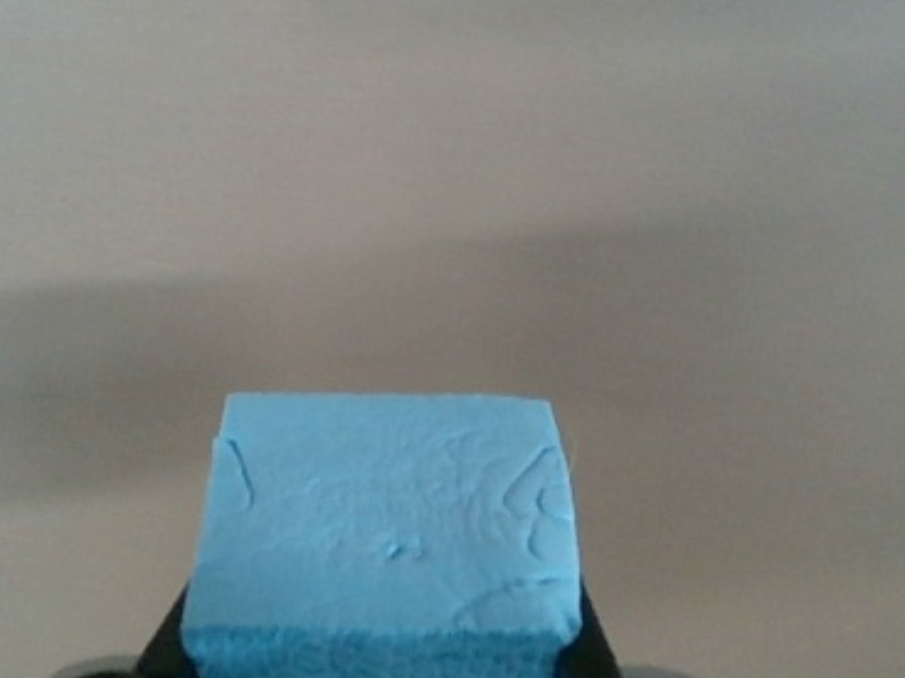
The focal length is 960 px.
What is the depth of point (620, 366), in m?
0.323
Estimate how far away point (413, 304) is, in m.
0.304
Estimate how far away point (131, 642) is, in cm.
33.2
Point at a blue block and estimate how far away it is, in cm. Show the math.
Location: (383, 602)
Edges: (183, 633), (575, 633)
Size in pixels = 575 - 183 = 392 px
Actual size ≈ 5.2 cm
Depth = focal length * actual size / size in pixels = 960 * 5.2 / 392 = 12.7 cm
